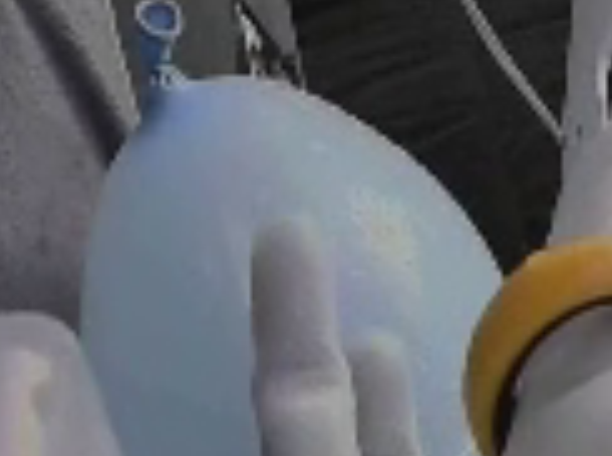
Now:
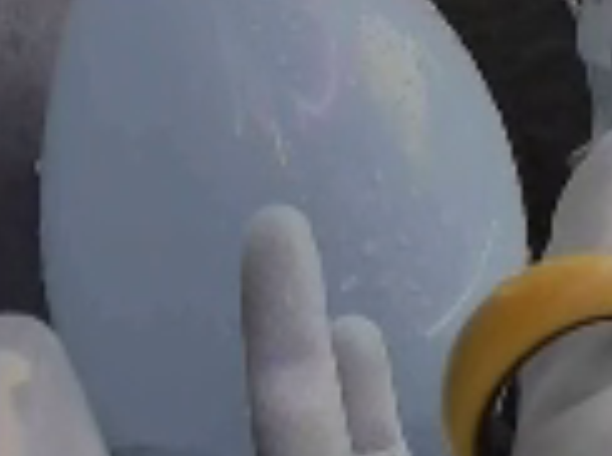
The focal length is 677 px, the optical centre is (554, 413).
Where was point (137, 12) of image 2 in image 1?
[157, 227]
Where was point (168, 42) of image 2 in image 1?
[187, 254]
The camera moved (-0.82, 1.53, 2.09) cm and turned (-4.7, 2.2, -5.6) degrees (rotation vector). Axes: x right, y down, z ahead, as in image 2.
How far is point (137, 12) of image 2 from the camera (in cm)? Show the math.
Match in image 1: (157, 227)
Lens distortion: too large to triangulate
Depth by eye ≈ 14.7 cm
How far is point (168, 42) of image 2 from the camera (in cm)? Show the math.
Match in image 1: (187, 254)
Lens distortion: too large to triangulate
Depth by eye ≈ 14.8 cm
